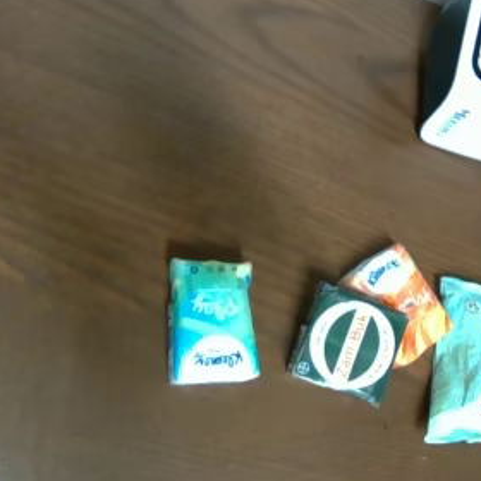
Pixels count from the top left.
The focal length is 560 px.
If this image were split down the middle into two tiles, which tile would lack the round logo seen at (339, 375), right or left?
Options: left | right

left

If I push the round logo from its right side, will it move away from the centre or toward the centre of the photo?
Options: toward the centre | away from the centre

toward the centre

